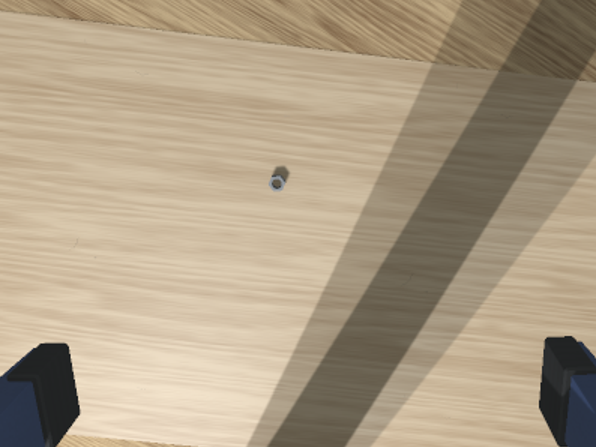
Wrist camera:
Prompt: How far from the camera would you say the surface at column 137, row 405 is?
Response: 45.9 centimetres

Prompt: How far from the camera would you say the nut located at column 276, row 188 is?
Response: 39.2 centimetres

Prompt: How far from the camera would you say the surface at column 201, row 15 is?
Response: 36.6 centimetres

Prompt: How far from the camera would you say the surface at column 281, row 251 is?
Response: 41.0 centimetres

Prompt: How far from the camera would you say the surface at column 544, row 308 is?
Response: 40.8 centimetres

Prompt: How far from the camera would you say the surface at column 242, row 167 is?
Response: 39.3 centimetres

